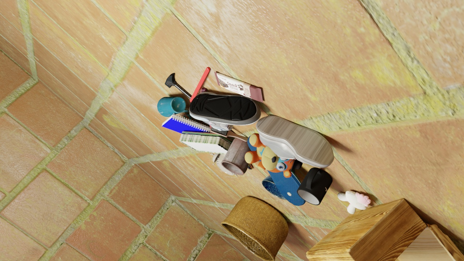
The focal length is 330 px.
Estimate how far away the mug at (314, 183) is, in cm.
101.9
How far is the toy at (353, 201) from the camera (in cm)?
100.6
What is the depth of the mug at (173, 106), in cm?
122.9
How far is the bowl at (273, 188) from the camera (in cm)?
123.0
